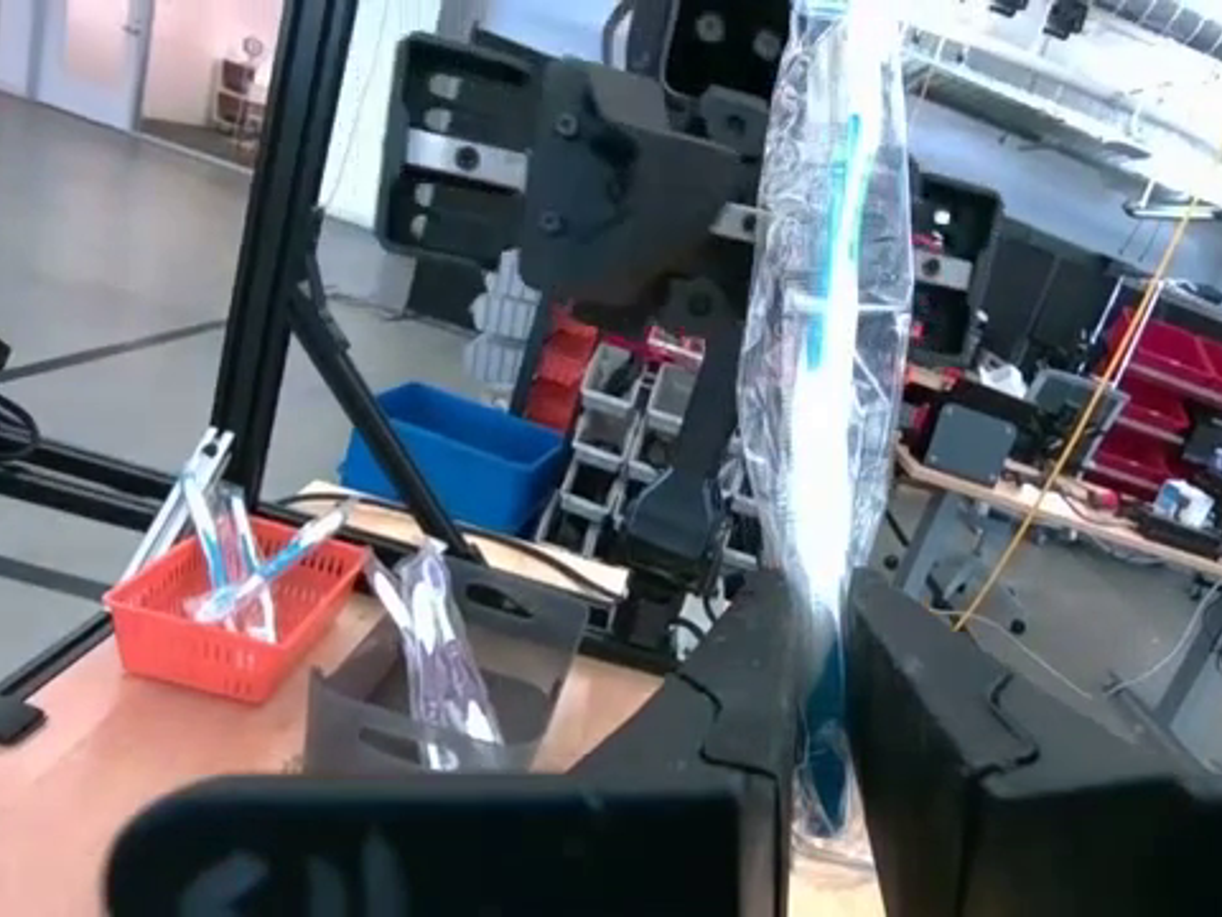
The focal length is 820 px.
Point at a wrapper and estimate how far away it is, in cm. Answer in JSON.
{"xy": [831, 306], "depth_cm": 10.7}
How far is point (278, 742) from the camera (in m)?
0.51
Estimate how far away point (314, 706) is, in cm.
46.4
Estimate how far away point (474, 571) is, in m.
0.64
